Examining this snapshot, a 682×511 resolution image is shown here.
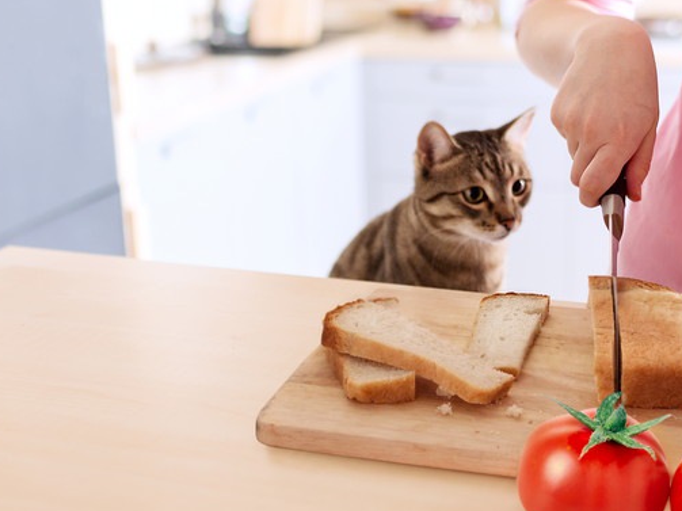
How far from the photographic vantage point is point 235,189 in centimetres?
303

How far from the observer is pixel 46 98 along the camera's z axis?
7.63ft

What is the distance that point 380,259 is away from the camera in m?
1.49

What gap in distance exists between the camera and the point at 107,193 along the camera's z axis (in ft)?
8.32

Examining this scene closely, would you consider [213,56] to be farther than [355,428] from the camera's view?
Yes

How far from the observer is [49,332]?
3.77 feet

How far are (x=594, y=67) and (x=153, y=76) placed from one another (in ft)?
7.47

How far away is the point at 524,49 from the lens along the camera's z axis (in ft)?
4.34

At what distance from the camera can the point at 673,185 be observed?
1236 mm

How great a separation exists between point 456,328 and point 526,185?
0.36 m

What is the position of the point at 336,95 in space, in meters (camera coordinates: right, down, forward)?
(-0.01, -0.50, 3.55)

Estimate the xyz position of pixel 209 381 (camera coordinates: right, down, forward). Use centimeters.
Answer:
(-12, 11, 103)

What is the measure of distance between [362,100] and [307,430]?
2.93 meters

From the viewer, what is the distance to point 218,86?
9.72 ft

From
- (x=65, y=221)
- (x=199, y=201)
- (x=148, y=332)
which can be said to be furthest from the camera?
(x=199, y=201)

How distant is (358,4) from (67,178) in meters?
2.27

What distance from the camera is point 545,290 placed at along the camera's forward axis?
12.0 ft

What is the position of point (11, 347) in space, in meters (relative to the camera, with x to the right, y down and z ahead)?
(-0.32, 0.09, 1.12)

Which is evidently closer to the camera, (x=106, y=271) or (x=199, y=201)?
(x=106, y=271)

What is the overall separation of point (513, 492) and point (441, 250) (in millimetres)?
588

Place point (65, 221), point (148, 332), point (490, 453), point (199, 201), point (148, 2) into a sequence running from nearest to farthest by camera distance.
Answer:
point (490, 453) < point (148, 332) < point (65, 221) < point (199, 201) < point (148, 2)

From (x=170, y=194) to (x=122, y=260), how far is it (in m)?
1.40
